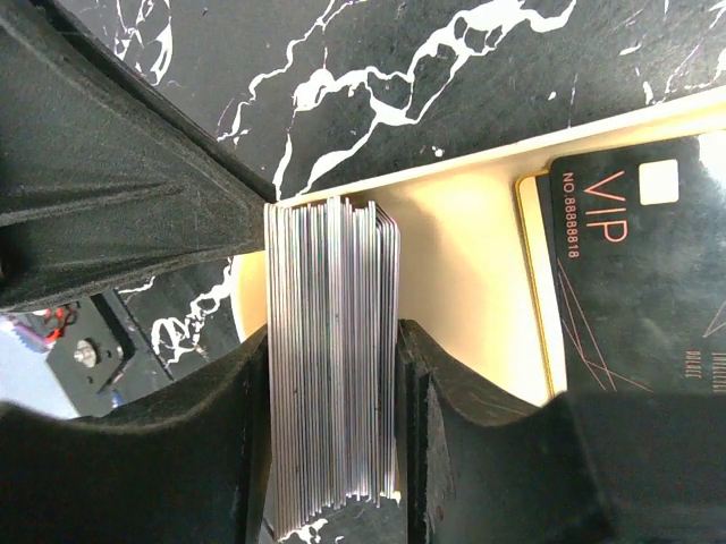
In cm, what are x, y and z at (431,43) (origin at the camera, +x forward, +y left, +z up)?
(14.8, -2.3, 7.8)

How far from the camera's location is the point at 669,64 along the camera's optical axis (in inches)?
4.67

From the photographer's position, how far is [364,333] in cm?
12.1

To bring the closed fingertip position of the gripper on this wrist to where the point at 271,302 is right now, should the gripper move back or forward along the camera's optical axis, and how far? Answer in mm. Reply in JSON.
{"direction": "back", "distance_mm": 32}

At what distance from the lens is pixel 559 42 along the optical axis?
5.10 inches

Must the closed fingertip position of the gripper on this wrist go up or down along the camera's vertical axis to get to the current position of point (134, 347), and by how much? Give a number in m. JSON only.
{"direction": "down", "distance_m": 0.029}

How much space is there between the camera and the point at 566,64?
0.427 feet

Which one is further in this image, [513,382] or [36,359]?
[36,359]

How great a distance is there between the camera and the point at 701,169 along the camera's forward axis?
4.33 inches

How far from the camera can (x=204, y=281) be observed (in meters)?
0.23

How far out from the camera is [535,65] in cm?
13.4

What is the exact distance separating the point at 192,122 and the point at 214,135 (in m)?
0.08

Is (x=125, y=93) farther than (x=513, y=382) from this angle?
No

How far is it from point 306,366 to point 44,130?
0.08m

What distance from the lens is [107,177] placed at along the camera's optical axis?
10.8 centimetres

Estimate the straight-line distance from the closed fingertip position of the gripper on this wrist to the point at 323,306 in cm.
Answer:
3.2

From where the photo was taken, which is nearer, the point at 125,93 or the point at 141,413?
the point at 141,413

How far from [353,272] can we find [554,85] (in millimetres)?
83

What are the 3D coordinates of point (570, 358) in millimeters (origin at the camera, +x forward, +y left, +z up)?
(134, -62, -25)

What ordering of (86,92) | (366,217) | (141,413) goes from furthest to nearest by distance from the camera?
(366,217)
(86,92)
(141,413)

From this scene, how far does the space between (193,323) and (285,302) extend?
0.15 metres

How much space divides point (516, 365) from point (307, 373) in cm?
7.2

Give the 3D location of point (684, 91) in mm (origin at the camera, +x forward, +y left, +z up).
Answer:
(118, -86, 50)

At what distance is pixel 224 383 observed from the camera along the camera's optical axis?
87 mm

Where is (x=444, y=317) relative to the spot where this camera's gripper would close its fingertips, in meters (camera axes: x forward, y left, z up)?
(0.009, -0.037, 0.002)

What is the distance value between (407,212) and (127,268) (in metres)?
0.09

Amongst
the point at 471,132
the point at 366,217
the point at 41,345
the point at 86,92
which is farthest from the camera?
the point at 41,345
